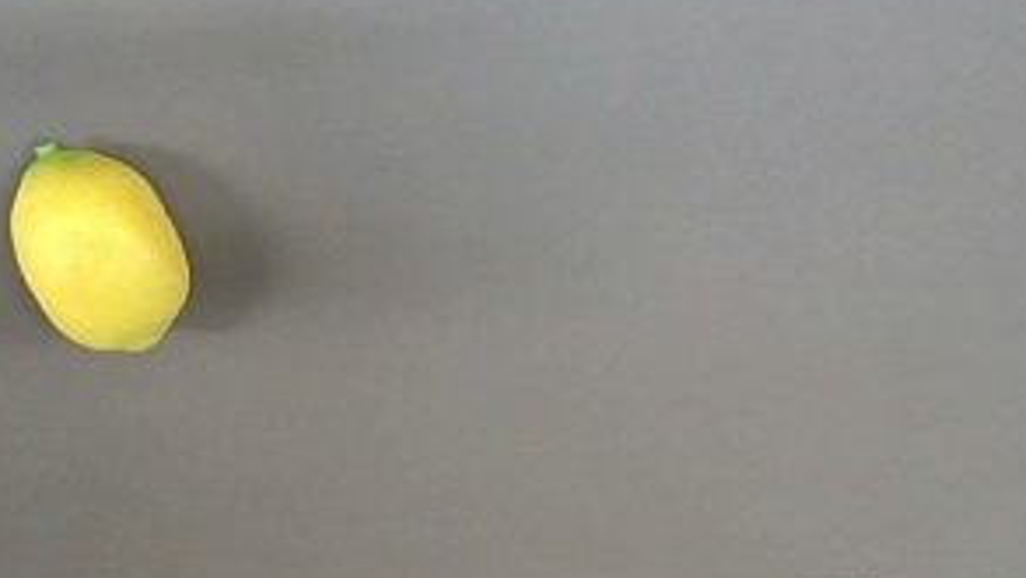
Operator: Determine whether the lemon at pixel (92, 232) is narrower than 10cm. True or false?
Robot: true
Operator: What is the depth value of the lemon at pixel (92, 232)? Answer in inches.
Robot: around 20.5in
